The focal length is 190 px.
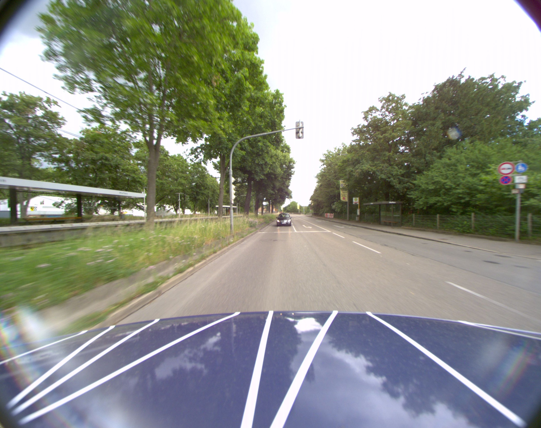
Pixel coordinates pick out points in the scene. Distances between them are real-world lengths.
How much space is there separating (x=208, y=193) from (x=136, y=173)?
63.9ft

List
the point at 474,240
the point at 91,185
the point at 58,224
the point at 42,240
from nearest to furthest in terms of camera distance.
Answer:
the point at 474,240 → the point at 42,240 → the point at 58,224 → the point at 91,185

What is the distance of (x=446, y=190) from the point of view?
14.6 m

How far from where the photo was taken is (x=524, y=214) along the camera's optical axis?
876cm

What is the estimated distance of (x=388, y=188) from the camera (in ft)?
63.4

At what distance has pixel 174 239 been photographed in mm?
5309

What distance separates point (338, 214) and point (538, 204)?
113ft

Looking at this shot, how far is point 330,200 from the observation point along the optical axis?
46.2 metres

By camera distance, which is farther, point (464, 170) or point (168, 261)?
point (464, 170)

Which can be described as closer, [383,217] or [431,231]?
[431,231]

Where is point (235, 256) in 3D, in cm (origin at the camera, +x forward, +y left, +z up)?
(757, 145, -161)

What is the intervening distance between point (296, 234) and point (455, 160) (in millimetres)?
12422

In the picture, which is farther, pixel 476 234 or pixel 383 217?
pixel 383 217

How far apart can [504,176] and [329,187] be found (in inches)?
1308

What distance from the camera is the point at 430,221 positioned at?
14859 millimetres

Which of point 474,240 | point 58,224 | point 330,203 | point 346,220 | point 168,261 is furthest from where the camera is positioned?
point 330,203

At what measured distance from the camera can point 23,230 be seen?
36.1 ft

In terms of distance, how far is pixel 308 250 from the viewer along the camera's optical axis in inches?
329

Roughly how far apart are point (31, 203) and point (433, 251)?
27.6 m

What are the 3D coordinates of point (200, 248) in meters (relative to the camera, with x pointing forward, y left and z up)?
(6.69, 2.50, -1.12)

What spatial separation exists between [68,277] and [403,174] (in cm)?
2082

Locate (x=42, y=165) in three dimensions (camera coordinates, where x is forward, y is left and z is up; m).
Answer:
(16.25, 19.60, 4.28)

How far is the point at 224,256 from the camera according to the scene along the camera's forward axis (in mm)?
7624
